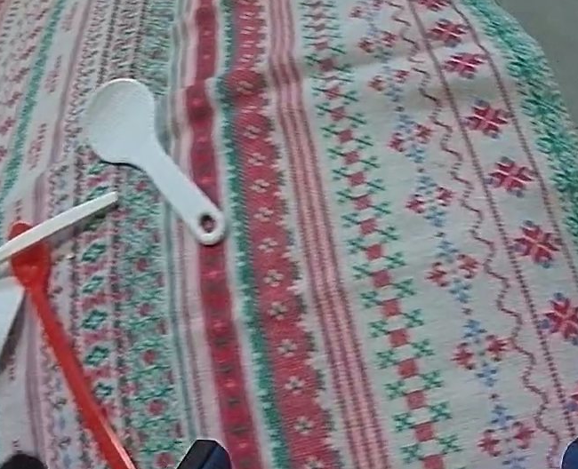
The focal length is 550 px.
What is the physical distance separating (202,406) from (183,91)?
0.162 metres

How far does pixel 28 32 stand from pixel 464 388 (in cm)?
49.0

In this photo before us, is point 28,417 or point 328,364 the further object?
point 28,417

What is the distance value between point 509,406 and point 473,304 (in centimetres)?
3.8

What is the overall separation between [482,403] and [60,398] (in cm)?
19.6

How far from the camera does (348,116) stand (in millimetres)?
233

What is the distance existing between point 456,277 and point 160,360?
5.01 inches

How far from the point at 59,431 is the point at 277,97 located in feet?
0.623

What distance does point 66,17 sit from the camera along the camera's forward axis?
1.399ft

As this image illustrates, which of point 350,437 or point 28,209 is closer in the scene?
point 350,437

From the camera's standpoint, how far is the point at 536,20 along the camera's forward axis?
618mm

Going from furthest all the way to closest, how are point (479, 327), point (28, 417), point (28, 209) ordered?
point (28, 209) > point (28, 417) > point (479, 327)

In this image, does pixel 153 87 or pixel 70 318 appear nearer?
pixel 70 318

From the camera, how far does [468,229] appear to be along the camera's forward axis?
0.189 meters

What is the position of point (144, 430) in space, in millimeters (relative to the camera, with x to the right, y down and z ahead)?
(-64, 80, 216)

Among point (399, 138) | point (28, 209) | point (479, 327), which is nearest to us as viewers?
point (479, 327)

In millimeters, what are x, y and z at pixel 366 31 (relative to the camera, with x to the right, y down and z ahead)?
(34, -98, 250)

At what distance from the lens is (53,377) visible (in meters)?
0.252

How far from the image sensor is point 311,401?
0.626ft

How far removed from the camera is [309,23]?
0.275 metres

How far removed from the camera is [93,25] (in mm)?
393

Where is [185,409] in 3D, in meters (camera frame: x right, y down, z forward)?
(-0.044, 0.069, 0.212)

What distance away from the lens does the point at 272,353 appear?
0.205 metres
